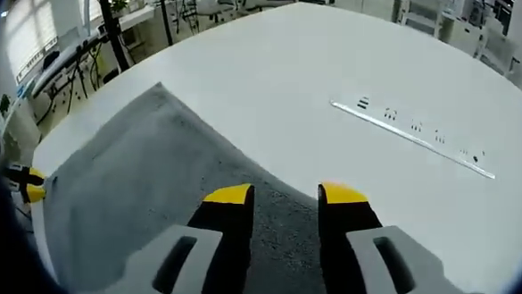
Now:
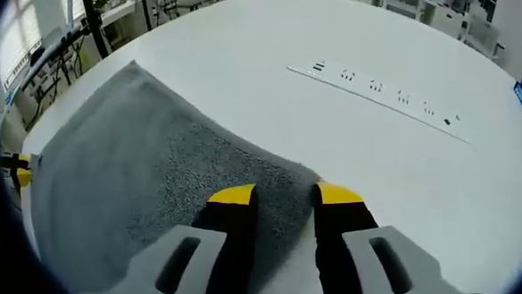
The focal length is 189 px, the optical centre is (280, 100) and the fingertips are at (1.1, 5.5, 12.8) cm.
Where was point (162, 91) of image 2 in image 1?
[189, 118]
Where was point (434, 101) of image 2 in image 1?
[447, 129]
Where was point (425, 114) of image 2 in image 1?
[438, 144]
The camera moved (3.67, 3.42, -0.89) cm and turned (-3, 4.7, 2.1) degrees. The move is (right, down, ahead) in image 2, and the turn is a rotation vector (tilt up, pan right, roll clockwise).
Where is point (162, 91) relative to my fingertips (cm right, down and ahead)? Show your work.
Match in image 1: (189, 118)
Lens distortion: too large to triangulate
Depth ~ 22.0 cm
Right of the camera ~ -15.9 cm
Down from the camera ~ -1.3 cm
From the fingertips = (right, down, depth) - fingertips = (-15.9, -1.3, 22.0) - (1.1, 5.5, 12.8) = (-17.0, -6.8, 9.2) cm
Would closing now pinch that exact spot? no
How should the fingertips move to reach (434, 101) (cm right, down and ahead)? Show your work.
Match in image 1: (447, 129)
Lens distortion: too large to triangulate
Depth ~ 21.1 cm
Right of the camera ~ 22.7 cm
Down from the camera ~ 0.1 cm
From the fingertips = (right, down, depth) - fingertips = (22.7, 0.1, 21.1) - (1.1, 5.5, 12.8) = (21.6, -5.4, 8.3) cm
Would closing now pinch that exact spot? no
